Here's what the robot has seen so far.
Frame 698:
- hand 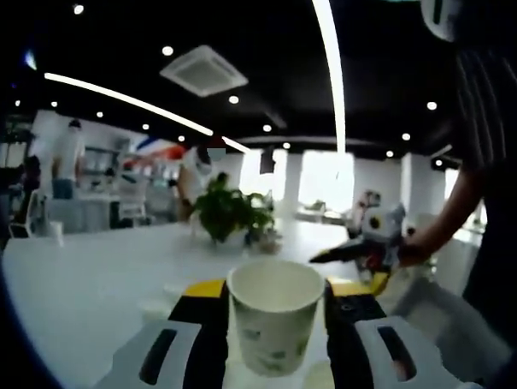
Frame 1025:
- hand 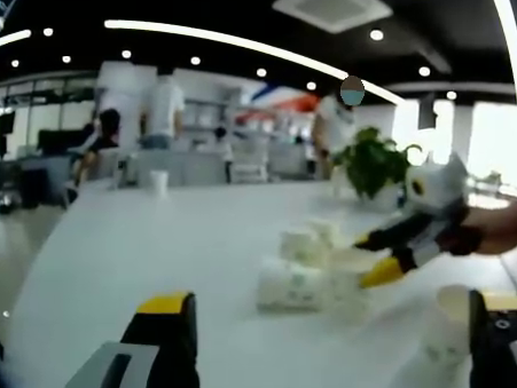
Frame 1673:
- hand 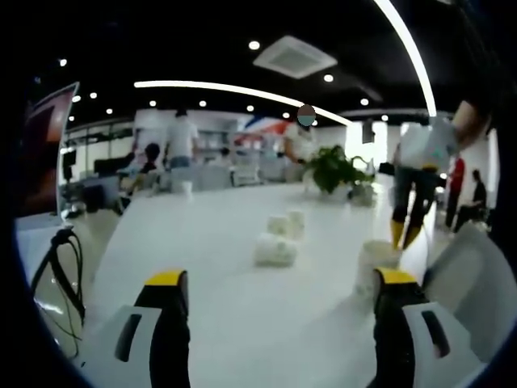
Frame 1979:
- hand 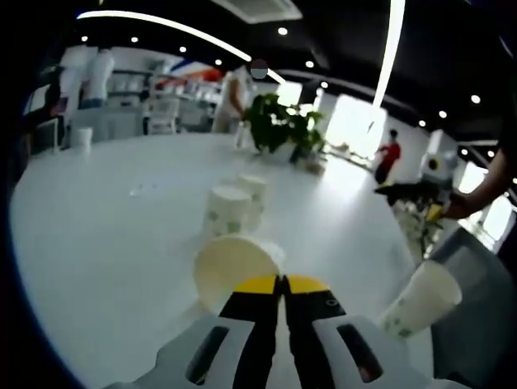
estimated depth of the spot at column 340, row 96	15 feet
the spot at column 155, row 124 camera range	7 feet
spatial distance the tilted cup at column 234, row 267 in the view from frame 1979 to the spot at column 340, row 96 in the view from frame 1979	20 feet
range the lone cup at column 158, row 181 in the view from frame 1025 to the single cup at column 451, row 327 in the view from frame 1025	3 feet
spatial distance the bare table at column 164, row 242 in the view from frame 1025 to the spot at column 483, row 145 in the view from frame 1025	19 feet
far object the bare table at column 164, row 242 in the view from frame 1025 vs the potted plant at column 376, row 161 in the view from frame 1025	The potted plant
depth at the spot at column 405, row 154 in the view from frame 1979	13 feet
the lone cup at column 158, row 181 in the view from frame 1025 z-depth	3 feet
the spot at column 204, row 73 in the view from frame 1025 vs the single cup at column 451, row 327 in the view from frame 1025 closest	The single cup at column 451, row 327 in the view from frame 1025
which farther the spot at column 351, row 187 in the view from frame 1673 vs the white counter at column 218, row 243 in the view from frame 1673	The spot at column 351, row 187 in the view from frame 1673
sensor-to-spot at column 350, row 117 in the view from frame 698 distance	11 feet
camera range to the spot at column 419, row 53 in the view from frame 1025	10 feet
